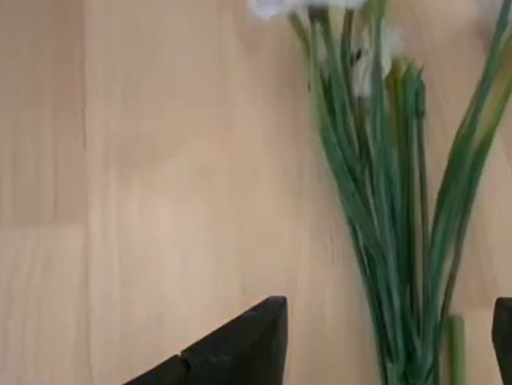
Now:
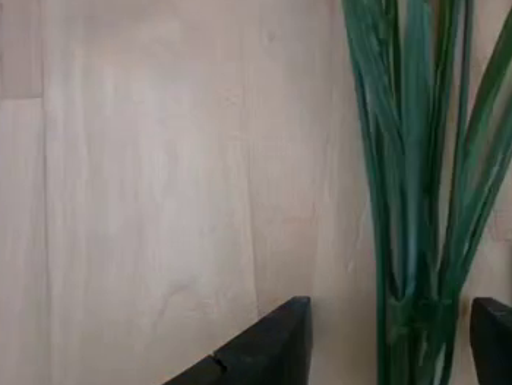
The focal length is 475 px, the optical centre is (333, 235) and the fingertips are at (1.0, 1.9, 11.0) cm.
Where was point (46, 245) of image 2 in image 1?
[88, 332]
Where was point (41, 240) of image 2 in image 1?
[84, 328]
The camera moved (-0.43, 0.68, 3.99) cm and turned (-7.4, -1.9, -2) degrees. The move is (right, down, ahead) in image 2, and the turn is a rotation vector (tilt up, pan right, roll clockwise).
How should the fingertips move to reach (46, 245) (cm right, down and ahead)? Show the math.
In image 1: (88, 332)
Lens distortion: small
Corrected for the turn = (88, 332) rotated by (7.4, 1.9, 2) degrees = (109, 260)
Parallax in x = 109 − 46 = 63 px
Pixels from centre = 109 − 333 = -224 px
Depth = (focal length × move right − pixels from centre × move ahead) / parallax = (475 × (-0.43) − (-224) × 3.99) / 63 = (-204.25 − (-893.76)) / 63 = 689.51 / 63 = 10.9 cm
Right of the camera = (x − centre x) × depth / focal length = (46 − 333) × 10.9 / 475 = -6.6 cm
Down from the camera = (y − centre y) × depth / focal length = (245 − 235) × 10.9 / 475 = 0.2 cm
Offset = (right, down, depth) − fingertips = (-6.6, 0.2, 10.9) − (1.0, 1.9, 11.0) = (-7.6, -1.7, -0.1) cm
Is that point where the fingertips would close? no
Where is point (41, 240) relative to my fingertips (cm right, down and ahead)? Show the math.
In image 1: (84, 328)
Lens distortion: small
Corrected for the turn = (84, 328) rotated by (7.4, 1.9, 2) degrees = (105, 256)
Parallax in x = 105 − 41 = 64 px
Pixels from centre = 105 − 333 = -228 px
Depth = (focal length × move right − pixels from centre × move ahead) / parallax = (475 × (-0.43) − (-228) × 3.99) / 64 = (-204.25 − (-909.72)) / 64 = 705.47 / 64 = 11.0 cm
Right of the camera = (x − centre x) × depth / focal length = (41 − 333) × 11.0 / 475 = -6.8 cm
Down from the camera = (y − centre y) × depth / focal length = (240 − 235) × 11.0 / 475 = 0.1 cm
Offset = (right, down, depth) − fingertips = (-6.8, 0.1, 11.0) − (1.0, 1.9, 11.0) = (-7.8, -1.8, 0.0) cm
Is that point where the fingertips would close? no
